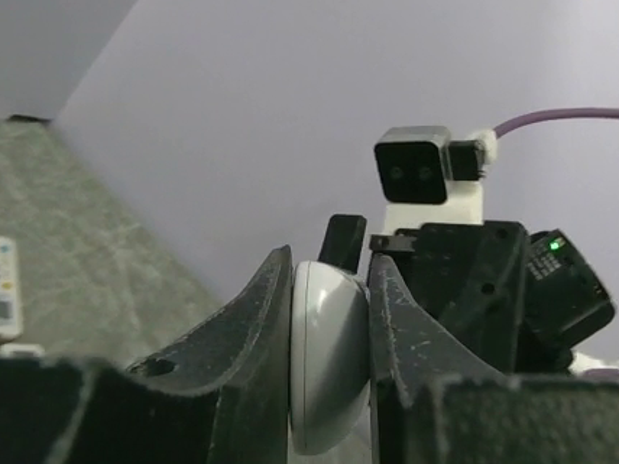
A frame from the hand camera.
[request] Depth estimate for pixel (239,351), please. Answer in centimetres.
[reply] 8.6
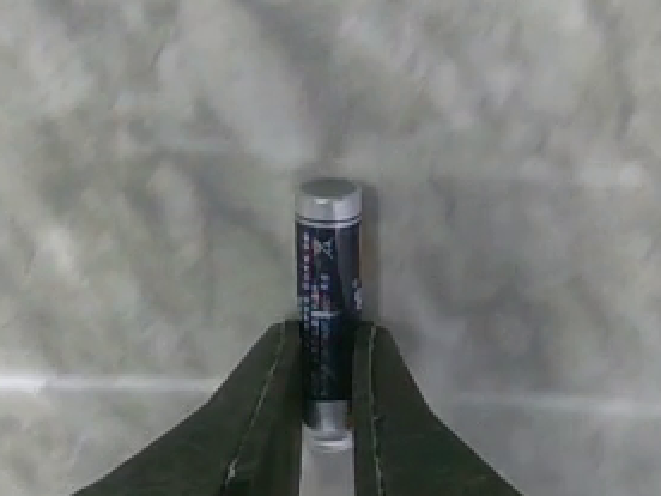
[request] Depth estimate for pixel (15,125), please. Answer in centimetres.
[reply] 14.0
